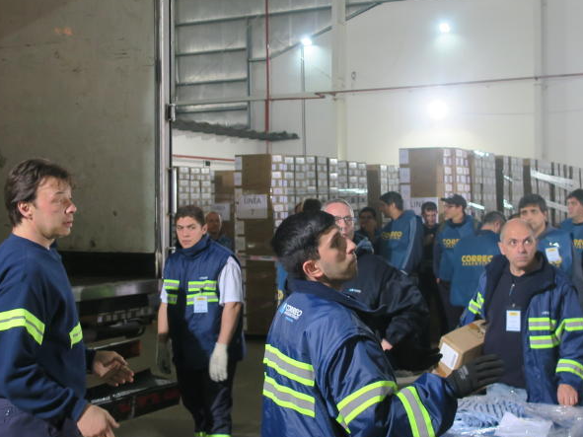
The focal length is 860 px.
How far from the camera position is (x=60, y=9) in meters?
5.68

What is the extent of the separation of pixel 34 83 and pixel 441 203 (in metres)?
6.14

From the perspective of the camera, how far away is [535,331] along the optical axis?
14.0ft

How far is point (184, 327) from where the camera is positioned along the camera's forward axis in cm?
507

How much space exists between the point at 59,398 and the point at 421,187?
8330mm

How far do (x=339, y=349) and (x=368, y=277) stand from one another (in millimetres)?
2971

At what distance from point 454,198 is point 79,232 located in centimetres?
440

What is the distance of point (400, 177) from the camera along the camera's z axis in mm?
11438

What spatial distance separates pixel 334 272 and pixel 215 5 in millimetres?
18908

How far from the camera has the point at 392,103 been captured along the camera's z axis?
18609 millimetres

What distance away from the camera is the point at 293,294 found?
2487 mm

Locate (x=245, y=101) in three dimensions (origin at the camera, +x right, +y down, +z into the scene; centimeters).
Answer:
(-105, -269, 1990)

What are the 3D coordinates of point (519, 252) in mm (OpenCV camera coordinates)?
(1148, 169, 4292)

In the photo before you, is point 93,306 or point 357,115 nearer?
point 93,306

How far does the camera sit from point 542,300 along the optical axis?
168 inches

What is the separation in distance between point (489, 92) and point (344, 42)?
3.35m

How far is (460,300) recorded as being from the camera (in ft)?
26.3

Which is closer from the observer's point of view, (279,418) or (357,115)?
(279,418)

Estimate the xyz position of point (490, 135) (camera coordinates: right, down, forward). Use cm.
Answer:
(410, -170, 1751)

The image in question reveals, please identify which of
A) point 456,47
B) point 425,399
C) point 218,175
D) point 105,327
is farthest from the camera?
point 456,47

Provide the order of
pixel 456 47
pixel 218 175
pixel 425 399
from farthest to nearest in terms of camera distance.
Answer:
pixel 456 47, pixel 218 175, pixel 425 399

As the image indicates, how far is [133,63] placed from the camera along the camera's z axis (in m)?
5.42

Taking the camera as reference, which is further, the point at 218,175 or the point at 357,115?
the point at 357,115
